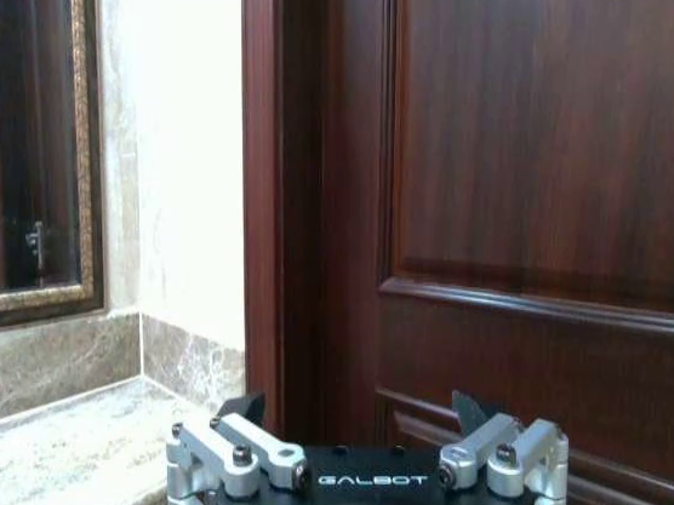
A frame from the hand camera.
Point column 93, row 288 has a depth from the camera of 32 in.
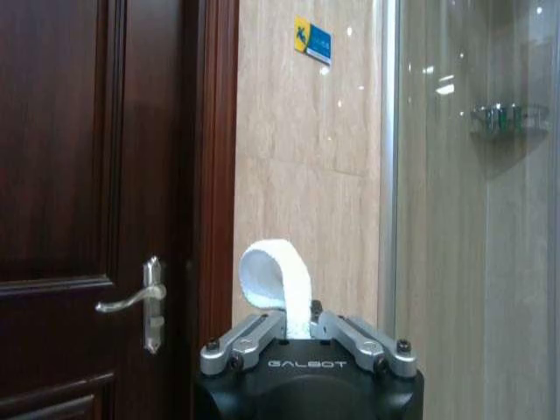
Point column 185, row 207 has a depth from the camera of 24 in.
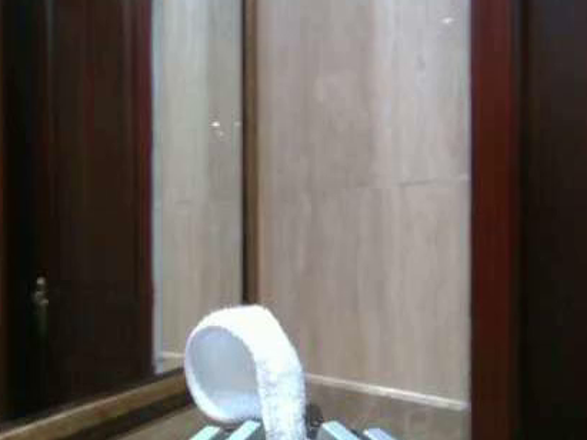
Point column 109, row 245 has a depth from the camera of 54 in.
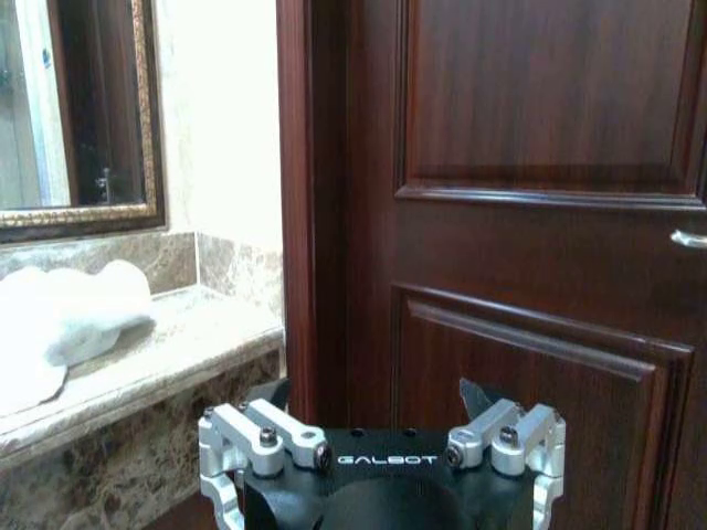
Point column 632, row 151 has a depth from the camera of 18 in.
